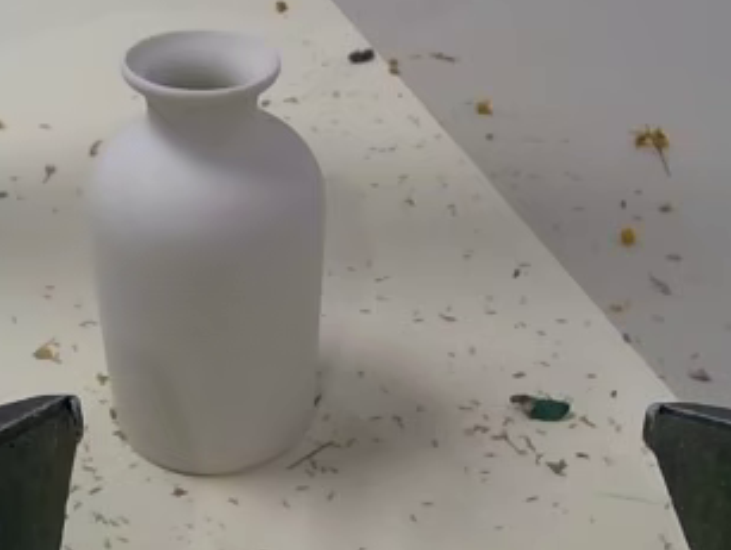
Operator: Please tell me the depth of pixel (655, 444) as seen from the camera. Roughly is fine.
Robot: Maybe 11 cm.
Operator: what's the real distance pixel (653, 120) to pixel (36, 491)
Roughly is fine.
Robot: My estimate is 53 cm.
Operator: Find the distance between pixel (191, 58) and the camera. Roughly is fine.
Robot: 29 cm from the camera.
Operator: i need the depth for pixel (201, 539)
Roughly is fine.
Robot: That's 30 cm.
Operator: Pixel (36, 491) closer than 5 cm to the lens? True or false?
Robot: false
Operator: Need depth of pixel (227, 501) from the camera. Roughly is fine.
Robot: It's 31 cm away.
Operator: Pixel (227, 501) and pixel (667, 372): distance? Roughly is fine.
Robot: Around 19 cm, point to point.
